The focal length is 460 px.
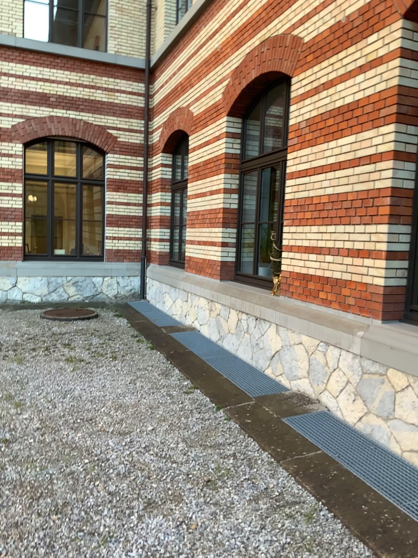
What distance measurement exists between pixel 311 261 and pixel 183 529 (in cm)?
285

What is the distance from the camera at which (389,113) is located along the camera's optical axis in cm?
357

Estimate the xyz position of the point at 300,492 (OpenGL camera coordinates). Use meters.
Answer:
(0.58, -1.37, -2.87)

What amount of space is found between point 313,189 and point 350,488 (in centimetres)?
273

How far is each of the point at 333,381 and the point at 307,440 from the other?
0.75 meters

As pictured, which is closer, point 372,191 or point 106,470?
point 106,470

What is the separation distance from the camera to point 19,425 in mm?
3719

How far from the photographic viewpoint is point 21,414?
154 inches

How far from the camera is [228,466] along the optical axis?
317cm

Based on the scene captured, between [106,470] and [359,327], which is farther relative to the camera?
[359,327]

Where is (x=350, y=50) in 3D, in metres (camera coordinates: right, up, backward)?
(1.24, 1.94, -4.00)

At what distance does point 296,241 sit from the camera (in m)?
4.89

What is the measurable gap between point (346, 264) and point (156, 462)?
228 cm

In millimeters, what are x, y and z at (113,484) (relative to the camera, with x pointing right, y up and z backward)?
(-602, -1337, -2914)

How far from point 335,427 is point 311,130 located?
2787 mm

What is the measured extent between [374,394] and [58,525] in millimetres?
2449

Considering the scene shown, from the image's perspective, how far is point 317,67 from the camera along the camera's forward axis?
4434 millimetres

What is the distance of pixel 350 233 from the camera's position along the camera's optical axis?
4.01 meters

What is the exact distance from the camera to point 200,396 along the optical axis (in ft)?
14.6

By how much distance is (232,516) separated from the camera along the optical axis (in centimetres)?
262
